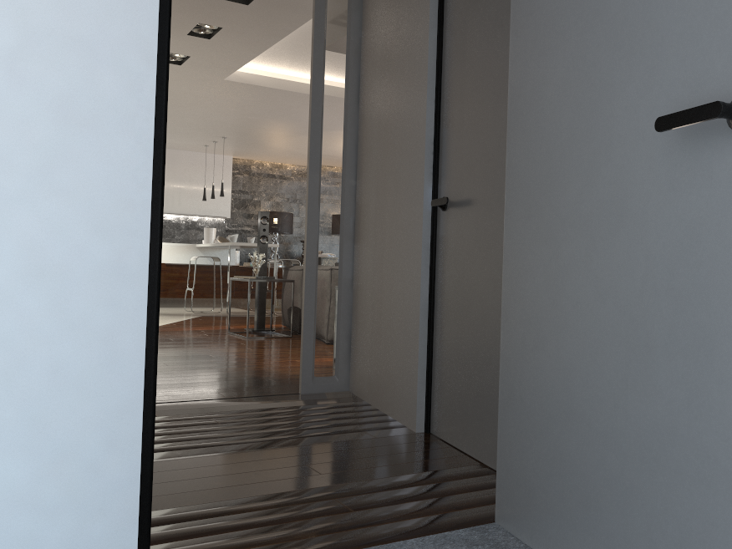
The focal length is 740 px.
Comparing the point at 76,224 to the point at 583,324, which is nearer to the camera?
the point at 76,224

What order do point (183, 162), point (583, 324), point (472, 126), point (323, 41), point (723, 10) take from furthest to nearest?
1. point (183, 162)
2. point (323, 41)
3. point (472, 126)
4. point (583, 324)
5. point (723, 10)

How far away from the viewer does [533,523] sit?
179 cm

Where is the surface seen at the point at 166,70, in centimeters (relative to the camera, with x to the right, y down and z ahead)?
(-41, -42, 156)

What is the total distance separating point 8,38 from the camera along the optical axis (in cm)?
141

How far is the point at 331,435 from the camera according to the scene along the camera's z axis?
305 cm

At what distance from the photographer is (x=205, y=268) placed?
11998mm

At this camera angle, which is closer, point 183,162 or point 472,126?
point 472,126

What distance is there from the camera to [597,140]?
157cm

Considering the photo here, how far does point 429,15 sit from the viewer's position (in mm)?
3112

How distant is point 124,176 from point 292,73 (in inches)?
256

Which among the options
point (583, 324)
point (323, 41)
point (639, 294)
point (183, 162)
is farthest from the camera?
point (183, 162)

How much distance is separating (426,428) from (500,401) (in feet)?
3.83

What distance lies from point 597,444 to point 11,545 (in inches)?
45.2

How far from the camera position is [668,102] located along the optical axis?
4.42 feet

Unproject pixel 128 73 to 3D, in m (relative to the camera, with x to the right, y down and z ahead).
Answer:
(-0.46, -0.39, 1.50)

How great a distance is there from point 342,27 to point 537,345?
2.86 m

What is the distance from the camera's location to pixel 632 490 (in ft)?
4.67

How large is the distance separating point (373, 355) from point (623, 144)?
7.93ft

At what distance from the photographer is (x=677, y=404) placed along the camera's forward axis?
1304 millimetres

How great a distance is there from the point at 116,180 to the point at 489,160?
148 cm

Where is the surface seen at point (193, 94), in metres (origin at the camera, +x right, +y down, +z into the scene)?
(-1.82, -1.93, 8.09)
